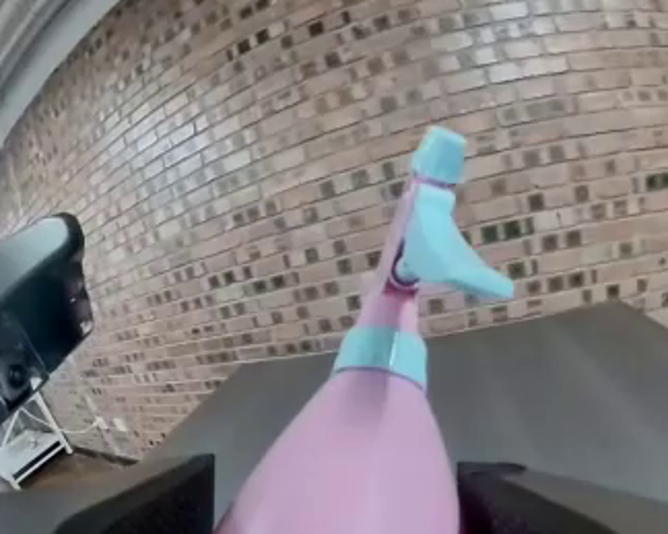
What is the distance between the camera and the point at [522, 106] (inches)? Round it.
About 29 in.
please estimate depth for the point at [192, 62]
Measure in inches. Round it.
About 38 in.
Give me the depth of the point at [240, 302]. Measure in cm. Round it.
About 109 cm.
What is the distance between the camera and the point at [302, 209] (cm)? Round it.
About 96 cm.
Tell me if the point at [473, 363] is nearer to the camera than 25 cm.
No.
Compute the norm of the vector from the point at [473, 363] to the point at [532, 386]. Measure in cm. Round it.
About 15 cm.
